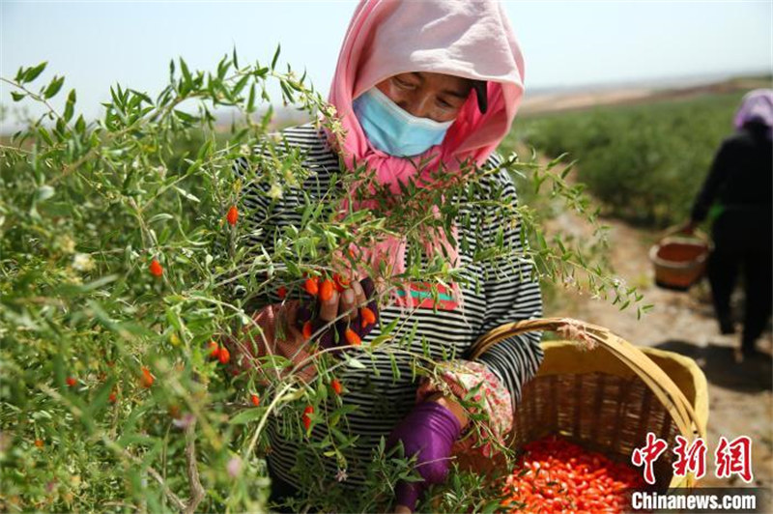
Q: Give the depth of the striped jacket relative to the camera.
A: Roughly 1.37 metres.
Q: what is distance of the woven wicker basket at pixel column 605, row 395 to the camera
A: Roughly 1.60 metres.
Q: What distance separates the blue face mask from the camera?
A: Roughly 1.35 metres.
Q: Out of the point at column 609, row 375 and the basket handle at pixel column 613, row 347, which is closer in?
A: The basket handle at pixel column 613, row 347.
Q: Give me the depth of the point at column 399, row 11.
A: Roughly 1.35 metres.
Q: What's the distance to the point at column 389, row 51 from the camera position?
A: Roughly 1.32 metres.
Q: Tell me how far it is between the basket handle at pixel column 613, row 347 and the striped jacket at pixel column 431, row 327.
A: Roughly 0.24 metres.
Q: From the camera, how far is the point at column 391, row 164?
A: Roughly 1.34 metres.
